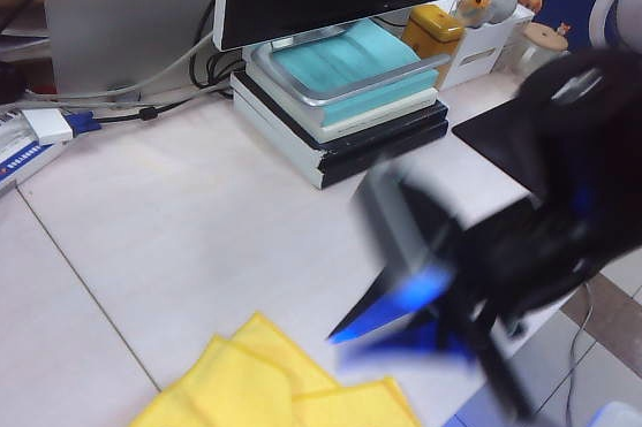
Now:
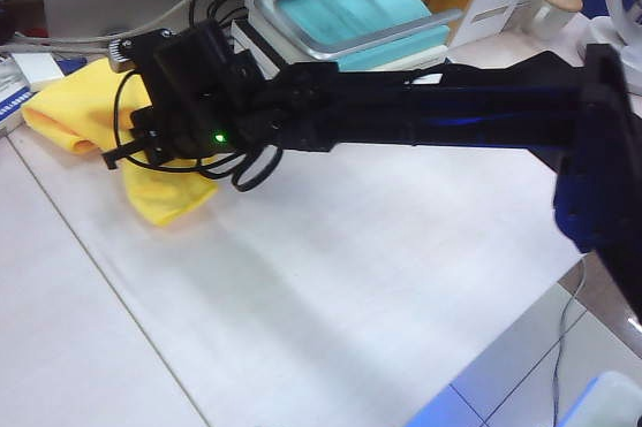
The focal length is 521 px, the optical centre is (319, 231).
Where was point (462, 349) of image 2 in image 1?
[462, 382]
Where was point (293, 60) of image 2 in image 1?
[288, 107]
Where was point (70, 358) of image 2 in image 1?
[76, 401]
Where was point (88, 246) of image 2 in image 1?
[93, 291]
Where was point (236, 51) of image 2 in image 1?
[235, 100]
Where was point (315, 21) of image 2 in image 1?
[308, 70]
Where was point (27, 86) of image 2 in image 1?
[36, 140]
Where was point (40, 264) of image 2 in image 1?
[48, 309]
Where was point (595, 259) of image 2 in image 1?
[602, 286]
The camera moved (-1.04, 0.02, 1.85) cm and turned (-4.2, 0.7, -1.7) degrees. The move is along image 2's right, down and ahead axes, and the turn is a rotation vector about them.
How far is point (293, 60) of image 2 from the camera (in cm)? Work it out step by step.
Same point in image 1: (288, 107)
Lens distortion: small
With the camera's turn undone = (288, 107) rotated by (4.2, -0.7, 1.7) degrees = (285, 65)
Disparity in x = 285 - 293 = -8 px, too small to triangulate
Depth: about 68.8 cm
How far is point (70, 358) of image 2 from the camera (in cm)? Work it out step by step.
Same point in image 1: (76, 401)
Lens distortion: small
With the camera's turn undone = (76, 401) rotated by (4.2, -0.7, 1.7) degrees = (69, 353)
Disparity in y = 353 - 358 = -5 px, too small to triangulate
Depth: about 45.3 cm
